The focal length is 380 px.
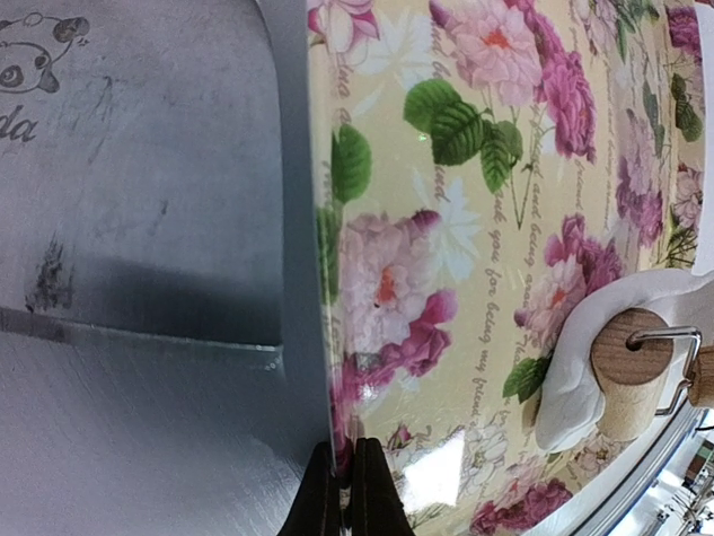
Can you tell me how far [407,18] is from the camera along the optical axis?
0.07 metres

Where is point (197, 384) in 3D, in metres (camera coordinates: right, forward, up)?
(-0.033, 0.073, -0.024)

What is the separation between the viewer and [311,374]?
0.08 m

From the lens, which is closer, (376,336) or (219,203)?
(219,203)

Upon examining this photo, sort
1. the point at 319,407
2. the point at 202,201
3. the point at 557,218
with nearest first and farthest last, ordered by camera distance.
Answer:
1. the point at 202,201
2. the point at 319,407
3. the point at 557,218

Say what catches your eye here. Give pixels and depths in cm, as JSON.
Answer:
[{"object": "dough", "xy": [582, 370], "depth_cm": 11.7}]

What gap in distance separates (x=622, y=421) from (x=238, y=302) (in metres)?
0.14

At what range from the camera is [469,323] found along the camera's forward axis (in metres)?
0.10

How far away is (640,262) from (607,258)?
1.41 inches

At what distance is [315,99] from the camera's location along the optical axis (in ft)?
0.22

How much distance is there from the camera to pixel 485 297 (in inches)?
3.92

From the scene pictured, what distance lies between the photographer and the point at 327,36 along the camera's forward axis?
0.212 ft

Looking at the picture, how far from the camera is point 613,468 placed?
22.6 cm

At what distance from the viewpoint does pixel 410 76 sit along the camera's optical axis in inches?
2.93

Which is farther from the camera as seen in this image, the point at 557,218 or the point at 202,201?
the point at 557,218

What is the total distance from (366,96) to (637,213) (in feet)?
0.44

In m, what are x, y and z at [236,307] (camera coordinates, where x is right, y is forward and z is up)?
(-0.023, 0.072, -0.008)

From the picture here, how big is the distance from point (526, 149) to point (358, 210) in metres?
0.05
